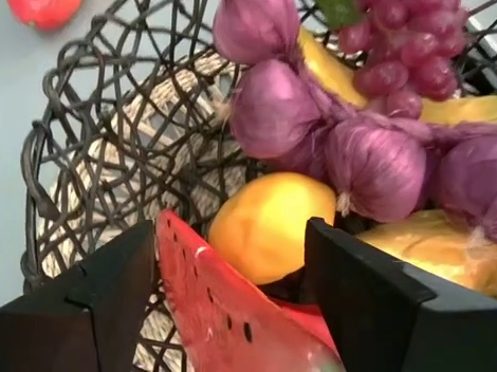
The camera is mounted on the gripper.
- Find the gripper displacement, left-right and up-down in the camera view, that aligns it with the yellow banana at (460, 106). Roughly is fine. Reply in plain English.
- You'd go 126 mm right and 28 mm up.
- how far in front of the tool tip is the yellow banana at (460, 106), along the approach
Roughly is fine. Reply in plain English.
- It's 88 mm.
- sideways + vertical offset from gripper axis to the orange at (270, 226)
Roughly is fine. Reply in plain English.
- The gripper should go 22 mm right and 26 mm down.
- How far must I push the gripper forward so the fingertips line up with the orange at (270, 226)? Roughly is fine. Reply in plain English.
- It's 55 mm.
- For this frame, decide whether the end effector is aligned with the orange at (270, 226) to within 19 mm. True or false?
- False.
